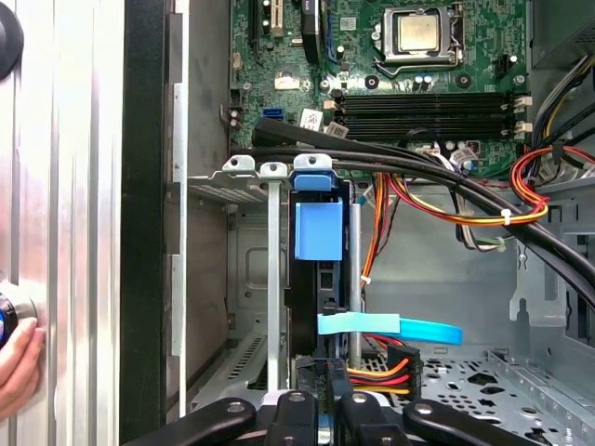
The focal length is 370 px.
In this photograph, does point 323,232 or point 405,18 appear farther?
point 405,18

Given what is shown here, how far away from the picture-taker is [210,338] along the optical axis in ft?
0.861

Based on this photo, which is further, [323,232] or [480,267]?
[480,267]

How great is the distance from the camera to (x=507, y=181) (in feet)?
0.978

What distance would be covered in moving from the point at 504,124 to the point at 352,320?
23.1cm

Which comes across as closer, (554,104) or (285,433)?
(285,433)

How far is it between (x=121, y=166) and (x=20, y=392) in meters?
0.290

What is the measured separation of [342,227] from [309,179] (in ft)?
0.085

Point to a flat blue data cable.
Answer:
(390, 327)

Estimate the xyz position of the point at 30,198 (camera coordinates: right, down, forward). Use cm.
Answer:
(-25.4, -2.8, 34.4)

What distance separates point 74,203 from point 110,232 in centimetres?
4.4

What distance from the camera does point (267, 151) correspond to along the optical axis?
0.254 metres

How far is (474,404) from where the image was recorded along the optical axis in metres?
0.225

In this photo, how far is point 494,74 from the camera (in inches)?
11.77

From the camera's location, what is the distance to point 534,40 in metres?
0.302

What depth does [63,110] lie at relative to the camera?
0.343m

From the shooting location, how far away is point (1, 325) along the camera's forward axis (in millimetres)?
319

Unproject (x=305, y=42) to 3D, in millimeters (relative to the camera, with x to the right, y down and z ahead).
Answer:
(5, -131, 258)
